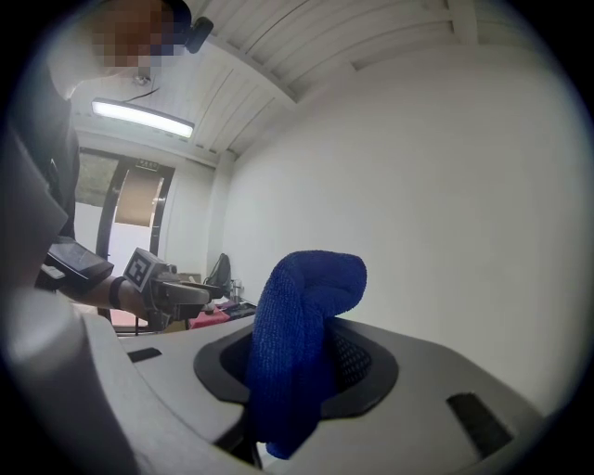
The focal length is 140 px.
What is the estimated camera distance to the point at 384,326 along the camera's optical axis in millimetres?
444

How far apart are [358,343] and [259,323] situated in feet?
0.180

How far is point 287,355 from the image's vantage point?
68 mm

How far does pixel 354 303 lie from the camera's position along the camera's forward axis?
95mm

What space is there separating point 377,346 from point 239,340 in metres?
0.069

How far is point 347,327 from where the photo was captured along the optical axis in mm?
74

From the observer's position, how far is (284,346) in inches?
2.74

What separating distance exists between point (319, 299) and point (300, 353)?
1.46 inches

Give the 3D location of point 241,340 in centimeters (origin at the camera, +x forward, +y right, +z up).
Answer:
(6.1, -3.0, -5.4)

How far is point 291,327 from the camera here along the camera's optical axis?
0.076 meters

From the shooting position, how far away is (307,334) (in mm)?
79

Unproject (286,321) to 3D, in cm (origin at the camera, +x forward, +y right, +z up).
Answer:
(7.5, -0.7, -4.9)

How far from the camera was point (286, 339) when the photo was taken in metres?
0.072

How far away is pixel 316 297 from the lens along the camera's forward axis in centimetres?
8.9

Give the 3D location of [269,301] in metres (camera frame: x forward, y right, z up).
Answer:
(0.075, -0.016, -0.036)
